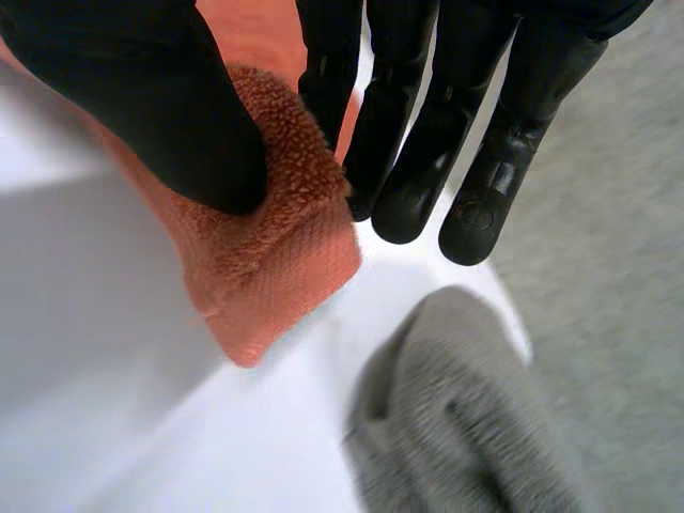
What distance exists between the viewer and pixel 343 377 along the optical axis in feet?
0.77

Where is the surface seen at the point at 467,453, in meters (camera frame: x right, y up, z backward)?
(0.054, -0.084, -0.176)

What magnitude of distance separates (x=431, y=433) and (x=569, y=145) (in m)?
0.46

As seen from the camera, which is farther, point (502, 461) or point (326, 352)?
point (326, 352)

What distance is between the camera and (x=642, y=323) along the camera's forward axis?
53.3 centimetres

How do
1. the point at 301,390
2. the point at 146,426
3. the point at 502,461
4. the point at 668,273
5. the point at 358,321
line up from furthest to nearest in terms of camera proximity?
the point at 668,273, the point at 358,321, the point at 301,390, the point at 502,461, the point at 146,426

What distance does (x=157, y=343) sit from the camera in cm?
15.9

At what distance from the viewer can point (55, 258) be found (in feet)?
0.47

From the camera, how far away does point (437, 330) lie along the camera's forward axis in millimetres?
232

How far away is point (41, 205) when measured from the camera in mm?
146

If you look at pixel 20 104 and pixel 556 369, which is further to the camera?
pixel 556 369

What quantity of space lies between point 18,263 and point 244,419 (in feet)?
0.33

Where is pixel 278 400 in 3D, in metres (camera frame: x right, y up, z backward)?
(-0.027, -0.067, -0.192)

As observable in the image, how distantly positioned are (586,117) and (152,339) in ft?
1.72

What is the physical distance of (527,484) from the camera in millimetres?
168

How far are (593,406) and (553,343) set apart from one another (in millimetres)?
110

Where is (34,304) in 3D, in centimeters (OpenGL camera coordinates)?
(-9.6, -1.6, -13.2)

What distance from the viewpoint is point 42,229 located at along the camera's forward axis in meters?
0.14

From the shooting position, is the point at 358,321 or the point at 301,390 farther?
the point at 358,321

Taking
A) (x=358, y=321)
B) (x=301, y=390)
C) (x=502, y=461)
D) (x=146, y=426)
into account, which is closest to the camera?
(x=146, y=426)

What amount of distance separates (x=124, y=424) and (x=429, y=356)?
0.406ft

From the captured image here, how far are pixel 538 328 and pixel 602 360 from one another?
0.09 metres

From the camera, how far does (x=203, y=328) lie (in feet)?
0.58
